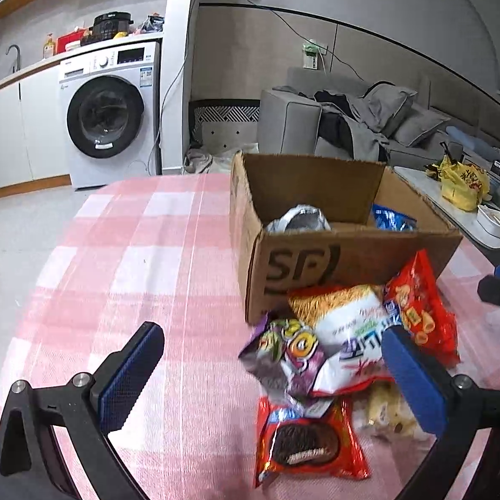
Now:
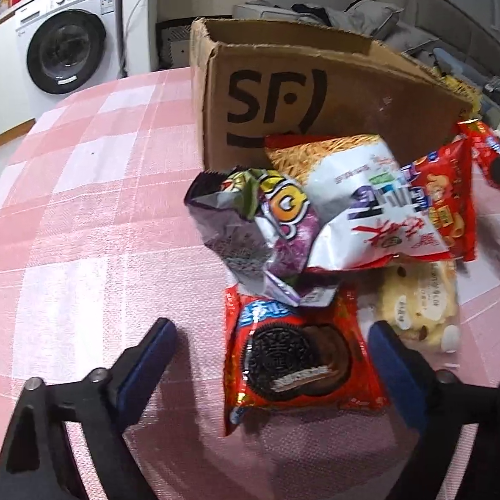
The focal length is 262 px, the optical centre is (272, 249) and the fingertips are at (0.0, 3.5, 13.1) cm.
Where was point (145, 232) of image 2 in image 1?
[196, 346]
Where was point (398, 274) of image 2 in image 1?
[384, 385]
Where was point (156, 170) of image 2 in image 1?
[201, 292]
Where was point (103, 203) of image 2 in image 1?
[159, 314]
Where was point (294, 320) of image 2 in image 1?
[304, 421]
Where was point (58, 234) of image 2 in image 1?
[118, 333]
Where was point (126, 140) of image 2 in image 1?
[173, 254]
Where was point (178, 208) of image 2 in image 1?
[221, 330]
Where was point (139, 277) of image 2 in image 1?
[193, 381]
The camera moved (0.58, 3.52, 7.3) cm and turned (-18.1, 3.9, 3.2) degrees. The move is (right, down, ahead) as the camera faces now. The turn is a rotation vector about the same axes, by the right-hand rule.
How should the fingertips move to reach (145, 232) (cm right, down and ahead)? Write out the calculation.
Match in image 1: (196, 346)
Lens distortion: too large to triangulate
Estimated depth ≈ 17.8 cm
Right of the camera ≈ -9.4 cm
Down from the camera ≈ -1.3 cm
From the fingertips = (right, down, depth) − fingertips = (-9.4, -1.3, 17.8) − (0.0, 3.5, 13.1) = (-9.4, -4.8, 4.7) cm
Between the fingers? no
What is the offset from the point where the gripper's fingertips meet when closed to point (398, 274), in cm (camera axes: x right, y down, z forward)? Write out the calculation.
Match in image 1: (384, 385)
Lens distortion: too large to triangulate
Estimated depth ≈ 16.7 cm
Right of the camera ≈ 8.8 cm
Down from the camera ≈ 1.7 cm
From the fingertips = (right, down, depth) − fingertips = (8.8, 1.7, 16.7) − (0.0, 3.5, 13.1) = (8.8, -1.8, 3.6) cm
Between the fingers? no
